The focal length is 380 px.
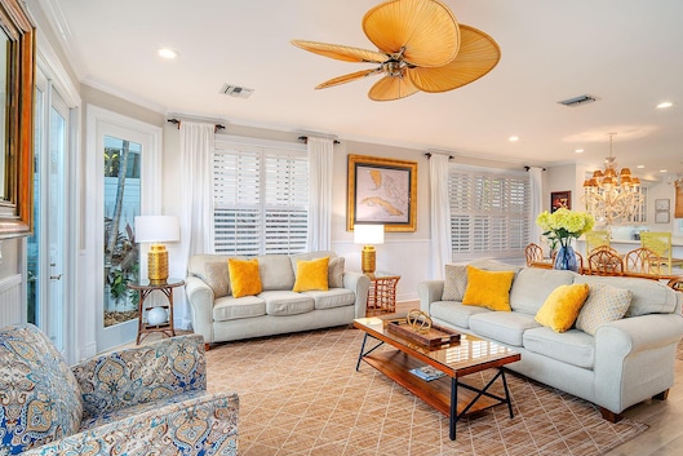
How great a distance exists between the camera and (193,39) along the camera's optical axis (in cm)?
277

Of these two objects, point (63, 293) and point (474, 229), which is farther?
point (474, 229)

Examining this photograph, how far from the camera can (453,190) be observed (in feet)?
22.8

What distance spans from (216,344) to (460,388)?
2.47 m

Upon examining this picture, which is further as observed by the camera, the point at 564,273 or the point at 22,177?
the point at 564,273

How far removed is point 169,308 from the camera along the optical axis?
13.3ft

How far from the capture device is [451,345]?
2739 mm

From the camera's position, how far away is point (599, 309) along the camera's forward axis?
287 cm

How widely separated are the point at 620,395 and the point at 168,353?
2.79m

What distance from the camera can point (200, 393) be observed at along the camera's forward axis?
191cm

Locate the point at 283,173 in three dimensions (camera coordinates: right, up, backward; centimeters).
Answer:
(-81, 76, -528)

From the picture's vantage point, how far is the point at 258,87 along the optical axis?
3732 millimetres

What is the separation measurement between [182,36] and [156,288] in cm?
243

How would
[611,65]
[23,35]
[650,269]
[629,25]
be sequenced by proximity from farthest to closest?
1. [650,269]
2. [611,65]
3. [629,25]
4. [23,35]

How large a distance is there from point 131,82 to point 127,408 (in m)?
3.10

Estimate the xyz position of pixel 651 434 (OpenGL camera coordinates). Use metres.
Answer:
(1.94, -1.29, -2.40)

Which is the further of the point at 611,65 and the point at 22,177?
the point at 611,65

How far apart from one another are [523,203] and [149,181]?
271 inches

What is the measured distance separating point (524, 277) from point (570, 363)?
1133mm

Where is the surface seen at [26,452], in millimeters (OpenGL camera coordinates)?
(-895, -637, -1074)

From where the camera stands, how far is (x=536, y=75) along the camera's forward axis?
3.30 meters

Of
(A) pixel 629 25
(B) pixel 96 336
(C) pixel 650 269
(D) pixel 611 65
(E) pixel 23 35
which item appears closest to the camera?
(E) pixel 23 35

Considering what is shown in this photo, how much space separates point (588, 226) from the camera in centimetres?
374
